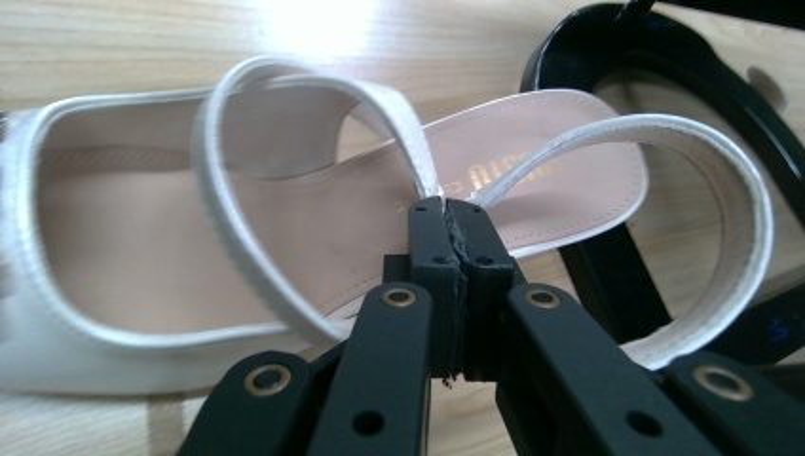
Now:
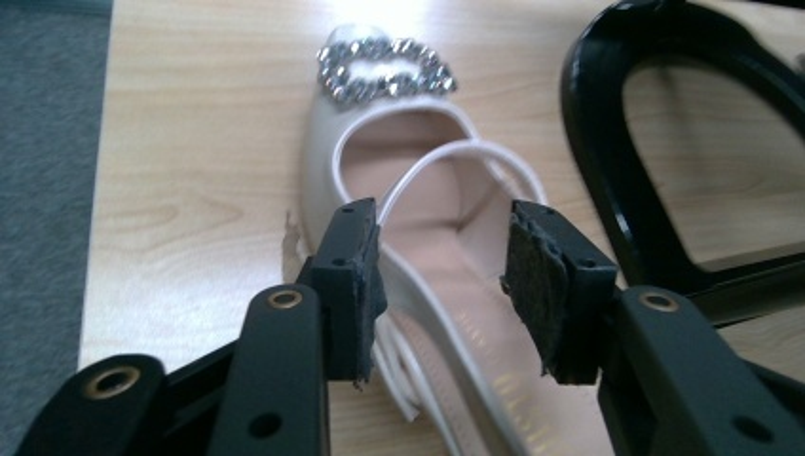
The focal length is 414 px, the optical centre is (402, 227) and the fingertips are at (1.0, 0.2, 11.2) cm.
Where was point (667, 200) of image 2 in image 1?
[639, 243]
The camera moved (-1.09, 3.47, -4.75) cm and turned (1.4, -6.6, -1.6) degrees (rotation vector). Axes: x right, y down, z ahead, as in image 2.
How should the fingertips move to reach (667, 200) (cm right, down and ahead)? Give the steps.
In image 1: (639, 243)
Lens distortion: small
Without the rotation = (639, 243) rotated by (-1.4, 6.6, 1.6) degrees = (707, 263)
Parallax in y = 263 − 200 = 63 px
Pixels from centre = 263 − 227 = 36 px
Depth = (focal length × move down − pixels from centre × move ahead) / parallax = (414 × 3.47 − 36 × (-4.75)) / 63 = (1436.58 − (-171)) / 63 = 1607.58 / 63 = 25.5 cm
Right of the camera = (x − centre x) × depth / focal length = (667 − 402) × 25.5 / 414 = 16.3 cm
Down from the camera = (y − centre y) × depth / focal length = (200 − 227) × 25.5 / 414 = -1.7 cm
From the fingertips = (right, down, depth) − fingertips = (16.3, -1.7, 25.5) − (1.0, 0.2, 11.2) = (15.3, -1.9, 14.3) cm
Is that point where the fingertips would close? no
